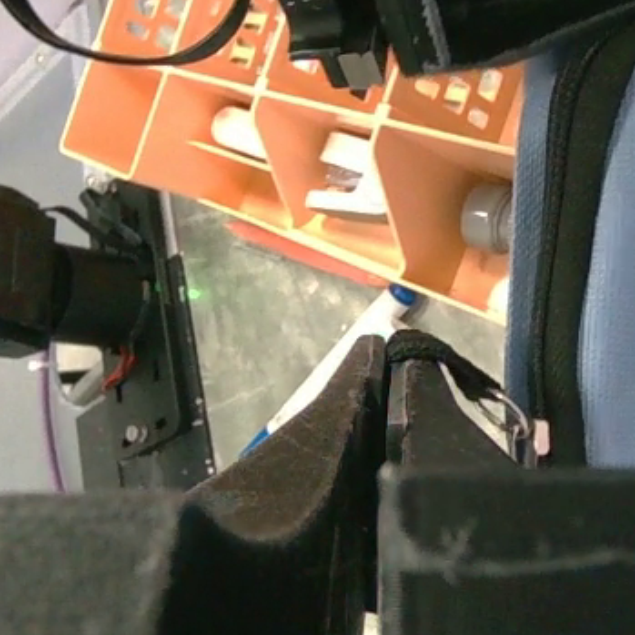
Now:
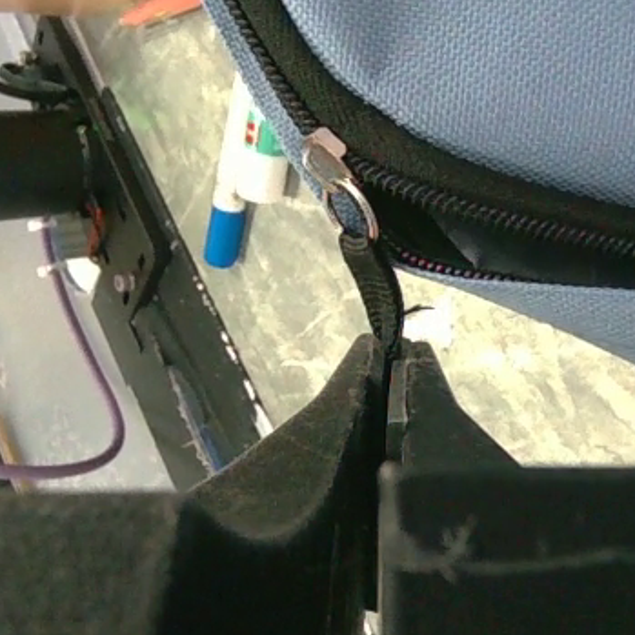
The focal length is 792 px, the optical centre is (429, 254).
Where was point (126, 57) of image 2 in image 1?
[212, 245]
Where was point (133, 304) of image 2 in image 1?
[133, 451]
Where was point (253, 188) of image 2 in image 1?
hidden
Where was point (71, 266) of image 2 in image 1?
[64, 372]
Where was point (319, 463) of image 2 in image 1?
on the gripper
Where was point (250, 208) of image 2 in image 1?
hidden
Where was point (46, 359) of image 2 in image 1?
out of view
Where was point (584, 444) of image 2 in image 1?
out of view
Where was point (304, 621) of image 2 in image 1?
on the gripper
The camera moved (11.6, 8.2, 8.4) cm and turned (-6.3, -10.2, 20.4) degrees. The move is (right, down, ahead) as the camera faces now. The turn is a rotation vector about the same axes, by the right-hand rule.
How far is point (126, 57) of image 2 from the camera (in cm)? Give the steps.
In image 1: (212, 245)
Lens distortion: small
Without the rotation = (212, 245) rotated by (6.3, 10.2, -20.4) degrees = (350, 211)
Disparity in x = 350 - 126 = 224 px
Pixels from centre = 350 - 429 = -79 px
Depth = (focal length * move right - pixels from centre * move ahead) / disparity = (792 * 11.6 - (-79) * 8.4) / 224 = (9187.2 - (-663.6)) / 224 = 9850.8 / 224 = 44.0 cm
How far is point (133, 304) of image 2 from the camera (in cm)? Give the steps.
In image 1: (133, 451)
Lens distortion: small
Without the rotation = (133, 451) rotated by (6.3, 10.2, -20.4) degrees = (353, 416)
Disparity in x = 353 - 133 = 220 px
Pixels from centre = 353 - 429 = -76 px
Depth = (focal length * move right - pixels from centre * move ahead) / disparity = (792 * 11.6 - (-76) * 8.4) / 220 = (9187.2 - (-638.4)) / 220 = 9825.6 / 220 = 44.7 cm
